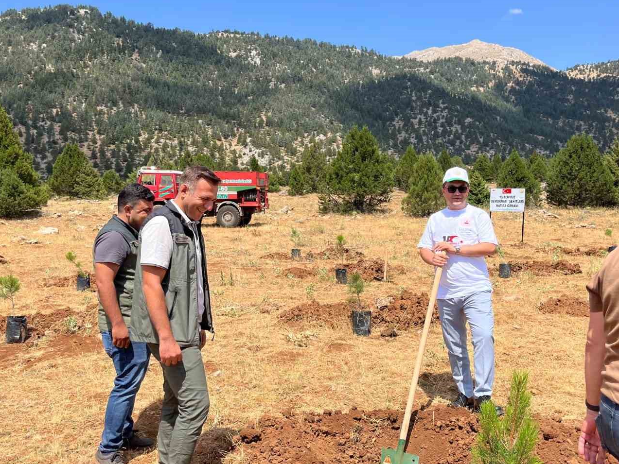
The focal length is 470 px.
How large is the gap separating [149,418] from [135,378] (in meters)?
1.16

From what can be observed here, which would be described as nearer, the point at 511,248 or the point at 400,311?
the point at 400,311

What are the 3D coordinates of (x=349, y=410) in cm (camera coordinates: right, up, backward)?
(36, -159, -410)

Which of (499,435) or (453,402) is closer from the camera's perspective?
(499,435)

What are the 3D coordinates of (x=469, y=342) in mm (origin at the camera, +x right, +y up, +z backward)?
(2076, -1434, -5921)

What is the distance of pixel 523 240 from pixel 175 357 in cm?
1435

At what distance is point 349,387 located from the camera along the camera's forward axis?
185 inches

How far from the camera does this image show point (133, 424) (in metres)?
3.75

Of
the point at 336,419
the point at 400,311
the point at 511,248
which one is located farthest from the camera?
the point at 511,248

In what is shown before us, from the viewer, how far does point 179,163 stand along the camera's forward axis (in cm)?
4561

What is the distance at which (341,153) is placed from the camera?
23.7 meters

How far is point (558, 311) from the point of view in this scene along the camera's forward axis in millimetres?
7127

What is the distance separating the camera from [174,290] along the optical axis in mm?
2545

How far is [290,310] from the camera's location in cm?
725

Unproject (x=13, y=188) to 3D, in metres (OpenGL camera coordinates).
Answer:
(-11.78, 1.71, -19.43)

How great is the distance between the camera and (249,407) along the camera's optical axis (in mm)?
4310

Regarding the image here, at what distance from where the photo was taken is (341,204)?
24.5 m

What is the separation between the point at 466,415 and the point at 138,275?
2.67 meters

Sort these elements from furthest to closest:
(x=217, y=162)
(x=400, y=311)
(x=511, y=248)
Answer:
(x=217, y=162)
(x=511, y=248)
(x=400, y=311)

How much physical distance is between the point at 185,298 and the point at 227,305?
5.48 meters

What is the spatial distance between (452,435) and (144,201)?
2.80 metres

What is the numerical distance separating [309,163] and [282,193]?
3.94m

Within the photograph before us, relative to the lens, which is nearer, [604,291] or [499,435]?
[604,291]
